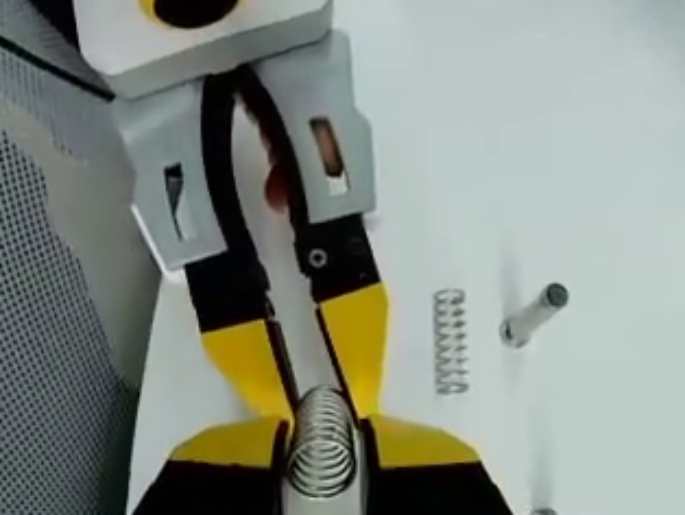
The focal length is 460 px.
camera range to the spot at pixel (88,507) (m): 0.206
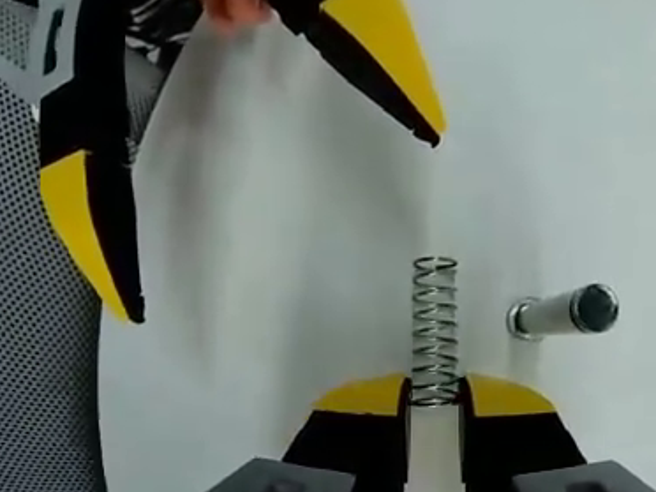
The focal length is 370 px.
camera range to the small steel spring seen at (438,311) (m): 0.126
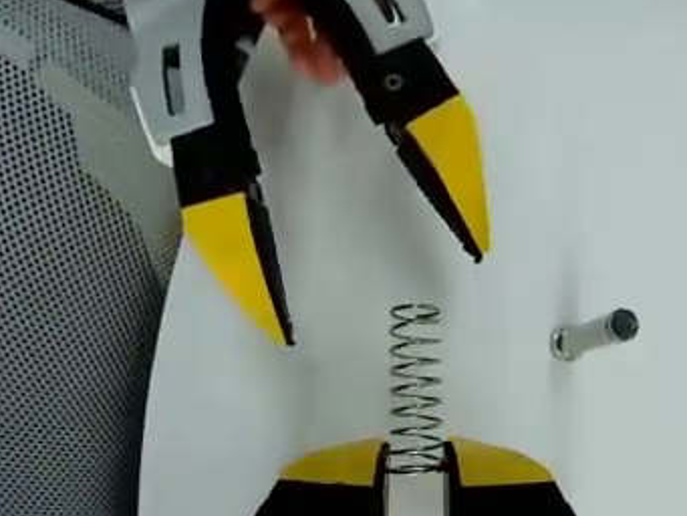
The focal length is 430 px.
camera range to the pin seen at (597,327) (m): 0.127
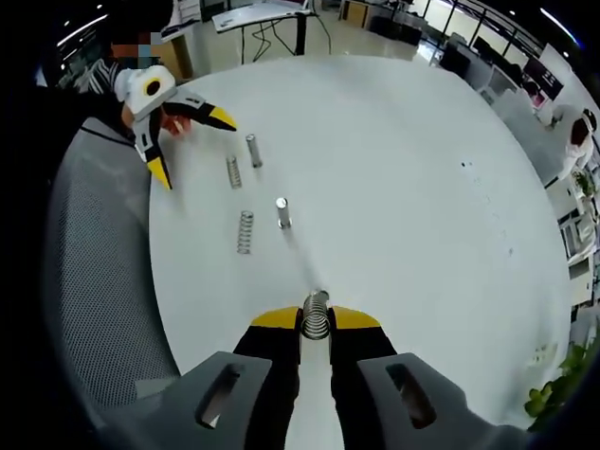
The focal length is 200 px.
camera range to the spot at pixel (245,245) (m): 0.240
